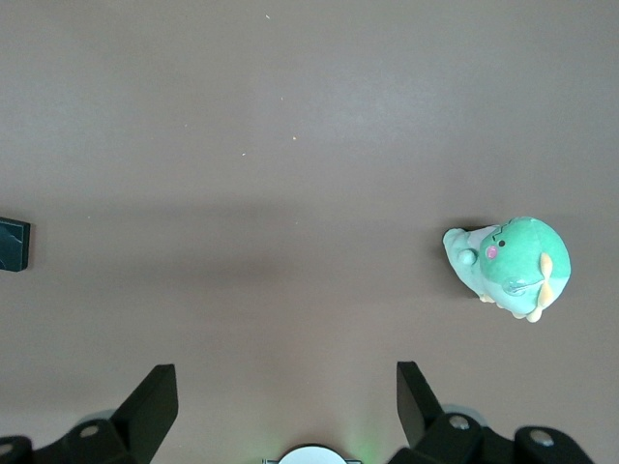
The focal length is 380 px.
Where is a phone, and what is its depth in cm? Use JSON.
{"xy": [14, 245], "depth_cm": 59.9}
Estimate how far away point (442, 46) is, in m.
0.551
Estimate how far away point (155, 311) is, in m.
0.643
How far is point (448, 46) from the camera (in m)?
0.551
